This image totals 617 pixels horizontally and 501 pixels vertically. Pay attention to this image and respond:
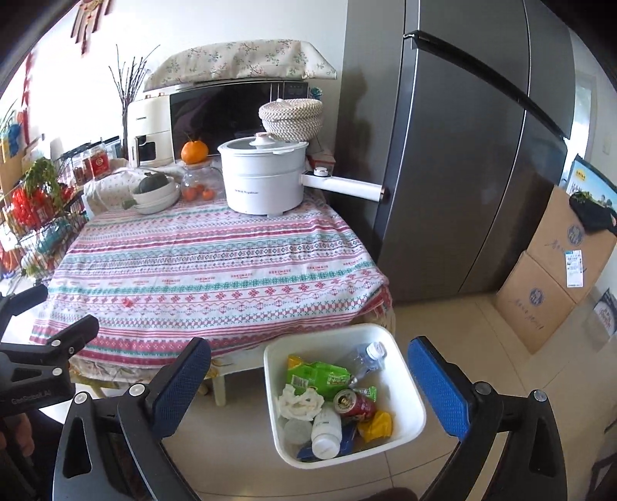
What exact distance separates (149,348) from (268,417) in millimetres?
342

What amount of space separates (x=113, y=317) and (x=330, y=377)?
0.402 m

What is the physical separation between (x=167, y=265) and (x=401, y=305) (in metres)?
0.726

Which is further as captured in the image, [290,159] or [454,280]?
[454,280]

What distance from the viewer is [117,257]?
16.86 inches

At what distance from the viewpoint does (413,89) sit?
0.342m

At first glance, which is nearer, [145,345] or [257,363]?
[145,345]

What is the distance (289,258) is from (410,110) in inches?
15.78

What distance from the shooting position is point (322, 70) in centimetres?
48.8

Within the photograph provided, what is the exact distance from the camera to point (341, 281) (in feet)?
1.311

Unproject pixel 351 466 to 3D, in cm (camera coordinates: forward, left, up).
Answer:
(40.0, -9.5, -44.7)

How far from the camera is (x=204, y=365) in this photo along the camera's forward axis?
0.332 ft

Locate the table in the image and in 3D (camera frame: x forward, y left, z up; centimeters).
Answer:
[208,285], at (39.3, 17.9, -2.5)

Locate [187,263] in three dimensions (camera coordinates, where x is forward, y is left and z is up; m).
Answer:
(0.436, 0.247, 0.015)

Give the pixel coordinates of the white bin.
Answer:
(409,389)

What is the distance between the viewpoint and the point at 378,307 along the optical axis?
1.343ft

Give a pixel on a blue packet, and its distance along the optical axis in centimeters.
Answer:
(349, 437), 31.8 centimeters

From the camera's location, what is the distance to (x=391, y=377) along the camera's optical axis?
370mm

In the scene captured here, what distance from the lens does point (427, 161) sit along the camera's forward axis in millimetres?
449

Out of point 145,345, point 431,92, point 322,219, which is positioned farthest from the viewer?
point 322,219
